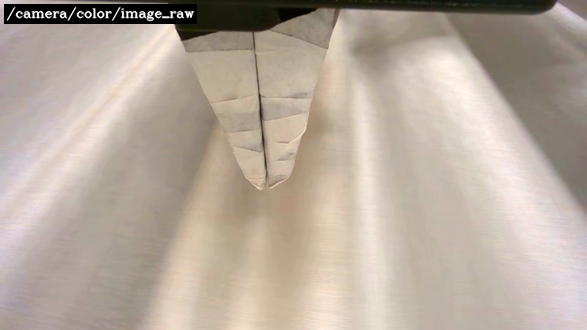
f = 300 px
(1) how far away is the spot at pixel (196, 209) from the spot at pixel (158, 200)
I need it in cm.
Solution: 2.2 centimeters
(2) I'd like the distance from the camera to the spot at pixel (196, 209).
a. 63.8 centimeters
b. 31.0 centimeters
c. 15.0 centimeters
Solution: c
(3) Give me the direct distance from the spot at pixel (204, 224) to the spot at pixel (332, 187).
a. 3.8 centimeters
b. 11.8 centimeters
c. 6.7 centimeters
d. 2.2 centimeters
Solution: c
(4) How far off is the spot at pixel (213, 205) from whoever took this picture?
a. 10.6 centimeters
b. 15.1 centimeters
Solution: b
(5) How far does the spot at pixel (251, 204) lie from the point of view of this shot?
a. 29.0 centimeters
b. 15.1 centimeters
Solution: b
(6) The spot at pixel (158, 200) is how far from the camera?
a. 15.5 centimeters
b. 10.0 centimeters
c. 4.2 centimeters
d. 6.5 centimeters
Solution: a
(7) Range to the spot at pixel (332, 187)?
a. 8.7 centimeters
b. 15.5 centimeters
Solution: b
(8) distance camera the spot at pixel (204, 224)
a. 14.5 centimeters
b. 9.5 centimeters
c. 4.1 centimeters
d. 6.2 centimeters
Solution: a
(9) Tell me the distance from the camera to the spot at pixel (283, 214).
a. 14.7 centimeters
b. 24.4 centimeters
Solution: a
